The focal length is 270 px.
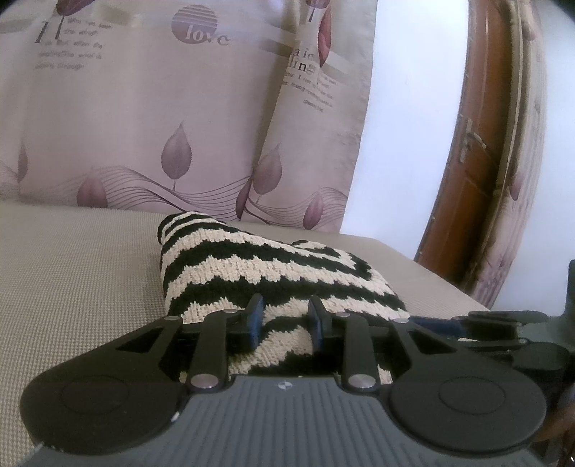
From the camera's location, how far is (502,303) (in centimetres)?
116.0

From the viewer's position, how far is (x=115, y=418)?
0.040 metres

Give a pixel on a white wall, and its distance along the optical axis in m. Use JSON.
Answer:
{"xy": [403, 137], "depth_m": 0.612}

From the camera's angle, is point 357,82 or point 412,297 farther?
point 357,82

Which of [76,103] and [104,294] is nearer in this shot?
[104,294]

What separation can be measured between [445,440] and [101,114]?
1.492 feet

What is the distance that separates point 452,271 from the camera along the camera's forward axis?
106.4 cm

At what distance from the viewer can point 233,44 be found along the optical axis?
13.93 inches

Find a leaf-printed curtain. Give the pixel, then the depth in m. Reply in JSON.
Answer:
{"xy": [162, 119], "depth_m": 0.360}

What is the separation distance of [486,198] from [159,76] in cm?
131.8

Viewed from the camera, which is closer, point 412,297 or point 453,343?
point 453,343

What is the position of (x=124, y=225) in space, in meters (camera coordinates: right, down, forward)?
(-0.217, -0.020, 0.325)

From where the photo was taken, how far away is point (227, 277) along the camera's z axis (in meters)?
0.162

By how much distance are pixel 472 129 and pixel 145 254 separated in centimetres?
107.1

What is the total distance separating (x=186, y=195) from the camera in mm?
435

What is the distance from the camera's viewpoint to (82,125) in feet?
0.932

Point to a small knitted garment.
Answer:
[259, 266]

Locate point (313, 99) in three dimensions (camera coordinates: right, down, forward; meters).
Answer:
(0.055, -0.240, 0.413)

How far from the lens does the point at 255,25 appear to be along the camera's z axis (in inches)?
13.80

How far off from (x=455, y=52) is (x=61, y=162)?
1065 millimetres

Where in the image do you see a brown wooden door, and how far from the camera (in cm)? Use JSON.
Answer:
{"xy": [471, 172], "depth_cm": 84.3}
